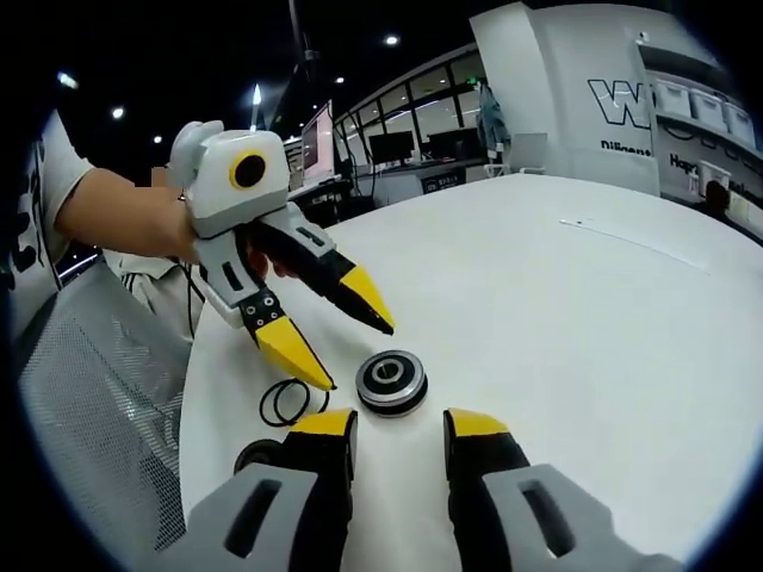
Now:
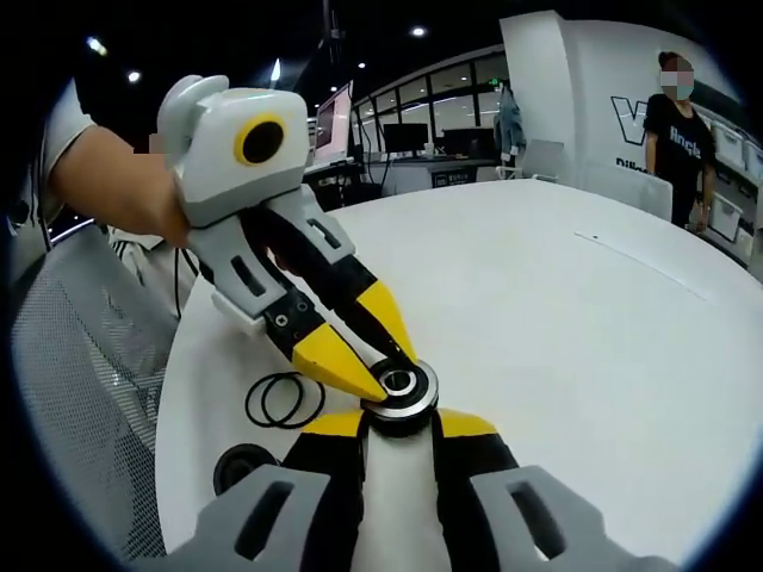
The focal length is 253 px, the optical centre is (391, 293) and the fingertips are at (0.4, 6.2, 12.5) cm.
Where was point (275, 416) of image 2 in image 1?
[287, 416]
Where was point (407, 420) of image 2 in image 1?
[398, 404]
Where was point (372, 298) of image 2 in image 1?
[353, 280]
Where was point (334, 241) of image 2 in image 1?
[319, 241]
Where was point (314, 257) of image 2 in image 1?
[304, 255]
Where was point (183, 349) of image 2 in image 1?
[198, 365]
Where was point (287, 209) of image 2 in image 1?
[278, 221]
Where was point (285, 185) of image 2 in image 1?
[273, 204]
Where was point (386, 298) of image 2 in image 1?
[365, 279]
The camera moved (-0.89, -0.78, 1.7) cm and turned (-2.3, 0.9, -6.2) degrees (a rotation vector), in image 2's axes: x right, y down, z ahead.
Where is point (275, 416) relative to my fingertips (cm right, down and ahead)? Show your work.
Same point in image 1: (287, 416)
Lens distortion: too large to triangulate
Estimated depth: about 13.2 cm
Right of the camera: about -7.2 cm
Down from the camera: about 7.7 cm
Offset = (right, down, depth) - fingertips = (-7.2, 7.7, 13.2) - (0.4, 6.2, 12.5) = (-7.6, 1.5, 0.7) cm
Between the fingers? no
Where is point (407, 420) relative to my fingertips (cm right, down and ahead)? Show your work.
Same point in image 1: (398, 404)
Lens distortion: too large to triangulate
Estimated depth: about 11.3 cm
Right of the camera: about 0.8 cm
Down from the camera: about 6.3 cm
Offset = (right, down, depth) - fingertips = (0.8, 6.3, 11.3) - (0.4, 6.2, 12.5) = (0.4, 0.1, -1.2) cm
Between the fingers? yes
